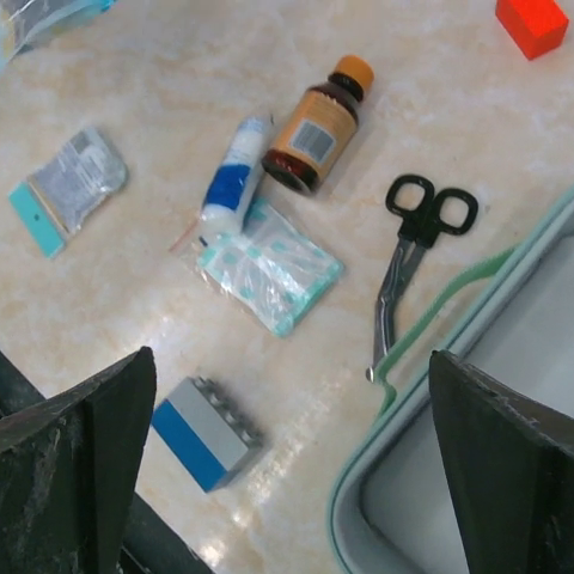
- Advance the TCP 18 cm along its approach direction: would it remain short of the orange-red block at (527, 30)?
- yes
- gripper to the orange-red block at (527, 30): go left or go right?
- Right, judging by the image.
- Going 32 cm along the direction the fingers point: short of the blue-white tube at (239, 172) still?
- no
- Based on this wrist cam shot, is the blue-white tube at (239, 172) left of where the TCP is now?
- yes
